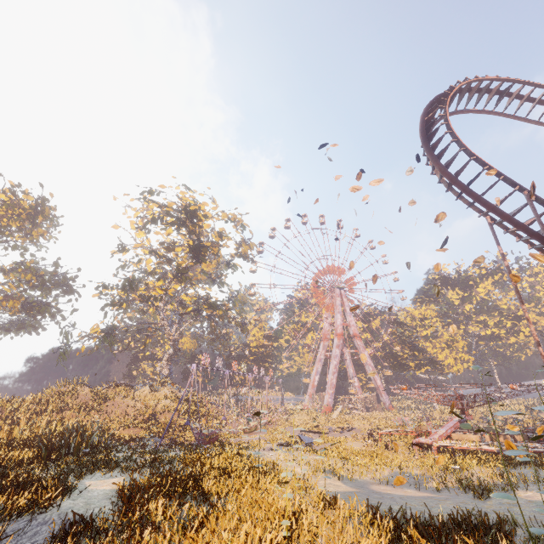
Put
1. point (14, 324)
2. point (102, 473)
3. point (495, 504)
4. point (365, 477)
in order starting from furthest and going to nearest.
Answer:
point (14, 324) > point (365, 477) > point (102, 473) > point (495, 504)

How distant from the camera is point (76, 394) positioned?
94.3ft

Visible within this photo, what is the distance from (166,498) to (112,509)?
4.17 ft

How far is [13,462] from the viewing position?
1054cm

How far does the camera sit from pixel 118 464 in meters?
10.5

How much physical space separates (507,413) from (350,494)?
19.8 ft

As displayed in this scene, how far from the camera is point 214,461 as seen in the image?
411 inches

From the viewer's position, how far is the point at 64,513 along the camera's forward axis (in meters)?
6.83

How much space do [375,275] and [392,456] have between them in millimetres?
12576

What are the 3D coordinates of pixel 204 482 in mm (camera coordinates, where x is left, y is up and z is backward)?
(2003, -6236, -8062)

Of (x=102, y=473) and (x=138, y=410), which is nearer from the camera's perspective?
(x=102, y=473)

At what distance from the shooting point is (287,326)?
71062 millimetres

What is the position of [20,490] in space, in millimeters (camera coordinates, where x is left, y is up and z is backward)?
(7146, -6227, -7738)

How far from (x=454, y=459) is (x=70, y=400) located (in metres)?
33.5

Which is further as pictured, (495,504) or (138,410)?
(138,410)

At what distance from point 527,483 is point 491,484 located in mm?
1026

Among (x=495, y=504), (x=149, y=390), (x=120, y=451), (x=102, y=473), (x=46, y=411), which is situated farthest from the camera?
(x=149, y=390)

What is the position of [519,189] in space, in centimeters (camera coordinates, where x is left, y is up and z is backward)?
(-1232, 412, -1352)

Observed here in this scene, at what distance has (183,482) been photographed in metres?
8.16

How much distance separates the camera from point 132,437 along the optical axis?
76.5ft

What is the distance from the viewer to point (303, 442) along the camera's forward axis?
22.0 metres

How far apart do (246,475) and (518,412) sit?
7.92m

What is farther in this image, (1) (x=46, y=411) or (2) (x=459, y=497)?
(1) (x=46, y=411)
